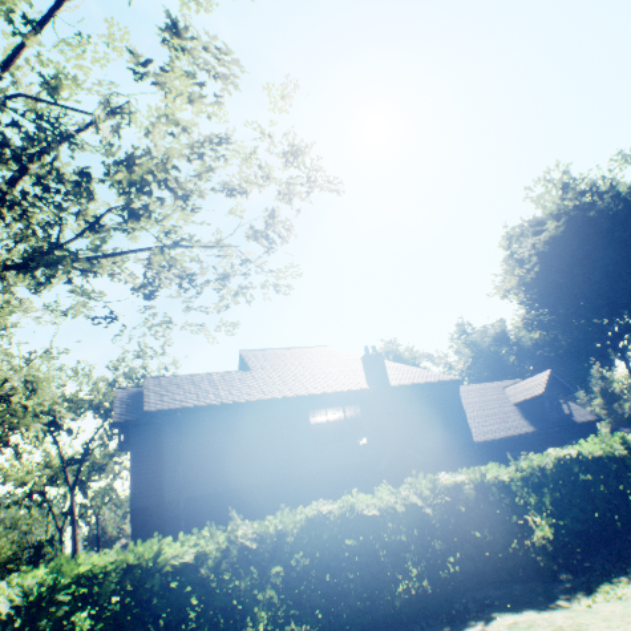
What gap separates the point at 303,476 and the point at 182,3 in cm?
1675

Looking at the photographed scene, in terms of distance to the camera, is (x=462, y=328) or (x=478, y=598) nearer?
(x=478, y=598)

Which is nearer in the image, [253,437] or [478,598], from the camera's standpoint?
[478,598]

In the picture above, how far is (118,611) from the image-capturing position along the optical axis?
725 cm

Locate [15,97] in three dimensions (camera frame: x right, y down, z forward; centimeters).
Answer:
(-493, -361, 749)

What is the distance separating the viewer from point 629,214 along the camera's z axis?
4162 cm

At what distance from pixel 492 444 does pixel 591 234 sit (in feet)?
106

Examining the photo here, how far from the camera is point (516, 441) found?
23.1 meters

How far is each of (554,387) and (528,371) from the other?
45937 millimetres

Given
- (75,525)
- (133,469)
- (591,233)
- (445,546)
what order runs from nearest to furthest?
(445,546)
(133,469)
(75,525)
(591,233)

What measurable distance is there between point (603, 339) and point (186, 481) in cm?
5233

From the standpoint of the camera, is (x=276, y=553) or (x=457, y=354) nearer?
(x=276, y=553)

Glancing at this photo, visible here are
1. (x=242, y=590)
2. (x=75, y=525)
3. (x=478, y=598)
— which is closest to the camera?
(x=242, y=590)

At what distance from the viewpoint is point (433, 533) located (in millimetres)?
9739

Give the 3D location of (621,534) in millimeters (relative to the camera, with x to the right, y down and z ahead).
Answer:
(7855, 5637, 10300)

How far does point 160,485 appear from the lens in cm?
1740

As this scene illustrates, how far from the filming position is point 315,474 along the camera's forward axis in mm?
18890

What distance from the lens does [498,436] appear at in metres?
22.7

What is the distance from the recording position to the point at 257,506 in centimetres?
1762

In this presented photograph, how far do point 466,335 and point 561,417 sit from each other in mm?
49525

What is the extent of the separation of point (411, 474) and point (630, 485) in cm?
928

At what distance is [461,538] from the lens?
31.0 feet

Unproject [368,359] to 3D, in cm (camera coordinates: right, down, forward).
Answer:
(280, 227, 2166)
